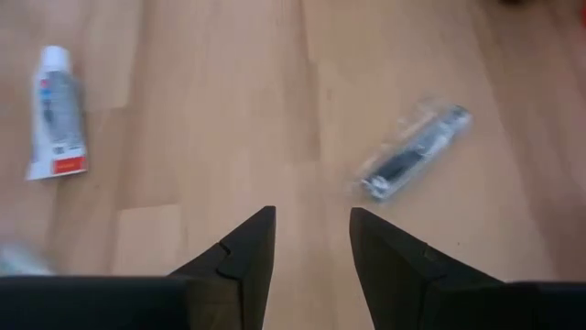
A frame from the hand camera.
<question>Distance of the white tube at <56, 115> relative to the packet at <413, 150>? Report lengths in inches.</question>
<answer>Somewhere around 9.4 in.</answer>
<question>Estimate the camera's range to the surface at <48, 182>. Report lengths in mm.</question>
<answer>About 207 mm.</answer>
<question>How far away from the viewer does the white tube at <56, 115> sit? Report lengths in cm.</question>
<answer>The depth is 20.7 cm.</answer>
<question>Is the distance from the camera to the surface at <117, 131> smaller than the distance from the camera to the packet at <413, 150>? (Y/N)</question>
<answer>N</answer>
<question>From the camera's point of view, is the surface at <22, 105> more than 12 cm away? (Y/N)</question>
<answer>Y</answer>
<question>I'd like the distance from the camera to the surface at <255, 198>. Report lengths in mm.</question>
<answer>It's 181 mm away.</answer>
